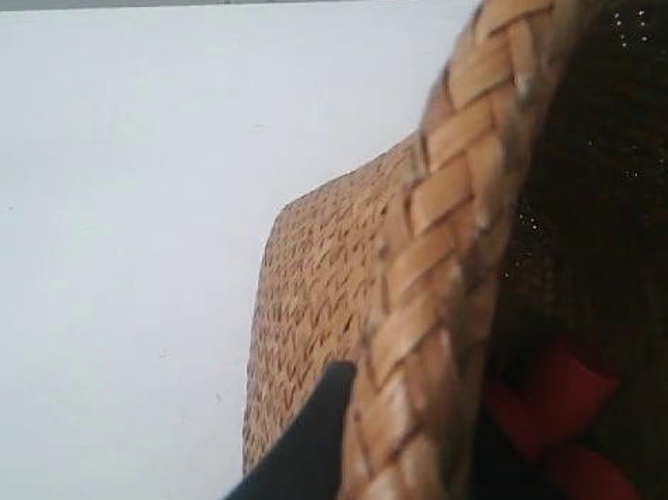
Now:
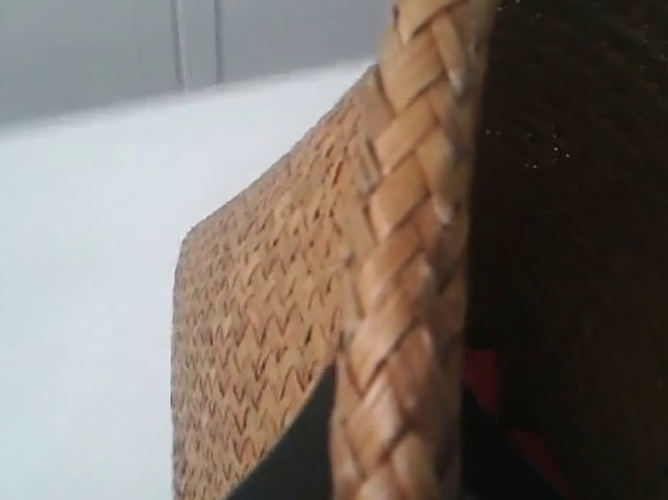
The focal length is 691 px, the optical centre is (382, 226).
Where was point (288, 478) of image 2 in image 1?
on the gripper
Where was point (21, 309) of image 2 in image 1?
[37, 201]
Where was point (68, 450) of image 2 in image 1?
[68, 369]
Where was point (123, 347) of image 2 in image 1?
[147, 262]
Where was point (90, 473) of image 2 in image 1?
[90, 401]
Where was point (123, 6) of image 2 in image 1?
out of view
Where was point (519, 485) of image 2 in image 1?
on the gripper
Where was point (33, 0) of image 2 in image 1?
out of view
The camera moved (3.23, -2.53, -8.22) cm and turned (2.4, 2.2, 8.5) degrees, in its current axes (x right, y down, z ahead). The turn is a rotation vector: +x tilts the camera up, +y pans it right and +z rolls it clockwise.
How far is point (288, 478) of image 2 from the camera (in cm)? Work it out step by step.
In image 1: it moves with the camera, so can't triangulate
Estimated depth ≈ 8.0 cm
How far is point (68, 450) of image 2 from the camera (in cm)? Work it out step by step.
In image 1: (68, 369)
Lens distortion: small
Without the rotation = (68, 369) rotated by (-2.4, -2.2, -8.5) degrees = (59, 451)
Disparity in x = 59 - 68 = -9 px, too small to triangulate
Estimated depth ≈ 45.4 cm
